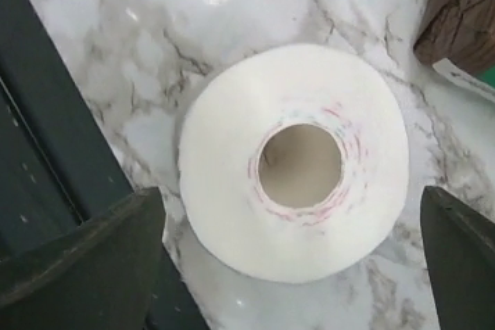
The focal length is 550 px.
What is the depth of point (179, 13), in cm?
33.3
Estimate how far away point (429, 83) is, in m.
0.380
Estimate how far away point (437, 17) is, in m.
0.347
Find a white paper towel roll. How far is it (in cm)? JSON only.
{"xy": [294, 154], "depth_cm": 24.9}
